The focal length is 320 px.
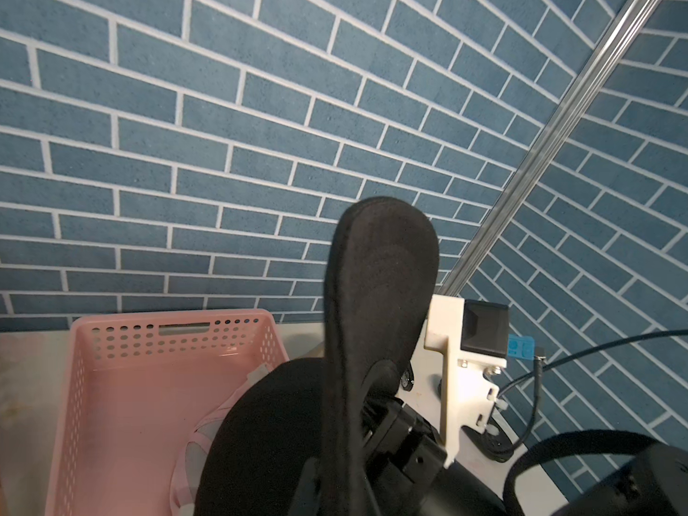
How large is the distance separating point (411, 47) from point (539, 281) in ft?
1.560

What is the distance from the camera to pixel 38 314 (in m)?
0.425

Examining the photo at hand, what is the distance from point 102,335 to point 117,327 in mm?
18

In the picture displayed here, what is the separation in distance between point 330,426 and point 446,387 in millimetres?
125

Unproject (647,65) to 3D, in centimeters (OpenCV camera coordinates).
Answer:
(47.7, -28.2, 54.1)

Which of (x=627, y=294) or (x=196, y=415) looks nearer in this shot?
(x=196, y=415)

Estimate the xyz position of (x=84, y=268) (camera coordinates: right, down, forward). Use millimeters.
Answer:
(-353, 14, 417)

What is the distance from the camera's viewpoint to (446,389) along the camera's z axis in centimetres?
17.1

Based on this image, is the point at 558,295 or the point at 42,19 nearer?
the point at 42,19

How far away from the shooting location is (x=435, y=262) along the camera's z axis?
145 millimetres

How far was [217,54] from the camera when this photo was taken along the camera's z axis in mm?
357

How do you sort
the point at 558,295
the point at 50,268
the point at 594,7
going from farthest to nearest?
the point at 558,295
the point at 594,7
the point at 50,268

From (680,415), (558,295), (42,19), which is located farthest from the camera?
(558,295)

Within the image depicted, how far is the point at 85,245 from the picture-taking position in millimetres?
403

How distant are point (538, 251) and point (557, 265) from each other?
43 mm

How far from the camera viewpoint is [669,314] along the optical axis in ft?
1.621

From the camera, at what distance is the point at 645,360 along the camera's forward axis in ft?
1.674

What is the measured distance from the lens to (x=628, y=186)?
54.7 centimetres

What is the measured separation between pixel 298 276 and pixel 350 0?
382 mm

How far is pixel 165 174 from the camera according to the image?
39.8 cm

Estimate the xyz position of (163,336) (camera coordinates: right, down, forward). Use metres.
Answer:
(-0.256, 0.105, 0.433)

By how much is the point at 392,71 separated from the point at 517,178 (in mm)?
378
